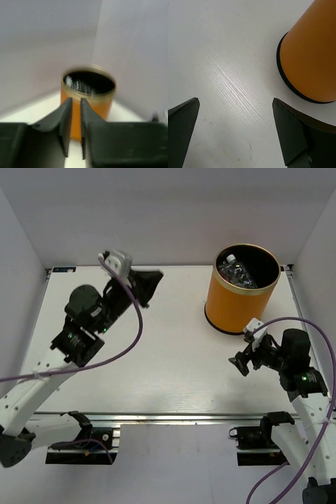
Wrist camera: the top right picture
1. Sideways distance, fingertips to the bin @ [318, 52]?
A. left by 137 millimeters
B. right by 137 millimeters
B
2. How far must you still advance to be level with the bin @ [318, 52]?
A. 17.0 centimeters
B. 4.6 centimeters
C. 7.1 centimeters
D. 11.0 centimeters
D
